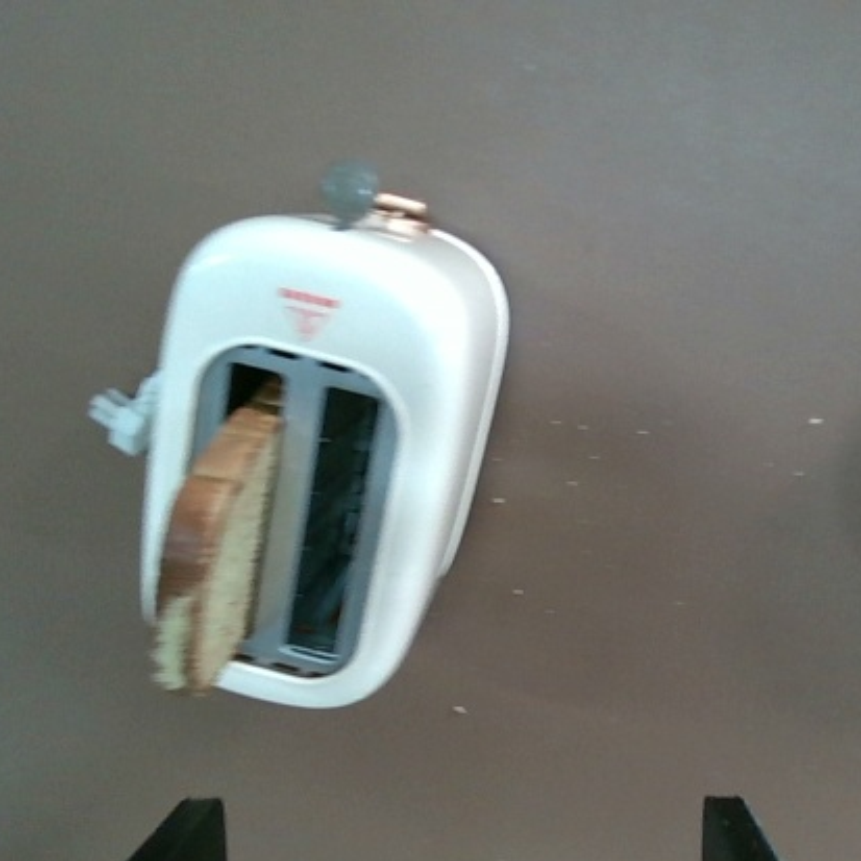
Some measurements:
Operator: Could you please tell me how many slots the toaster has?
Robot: The toaster has two slots.
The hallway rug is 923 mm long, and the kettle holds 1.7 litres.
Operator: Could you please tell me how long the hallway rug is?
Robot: The hallway rug is 923 mm long.
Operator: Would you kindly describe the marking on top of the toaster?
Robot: A red bar above a red triangle.
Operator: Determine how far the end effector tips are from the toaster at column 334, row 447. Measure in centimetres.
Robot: Around 22.5 centimetres.
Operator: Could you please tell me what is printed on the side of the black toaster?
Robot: Sorry, the toaster is white, not black.
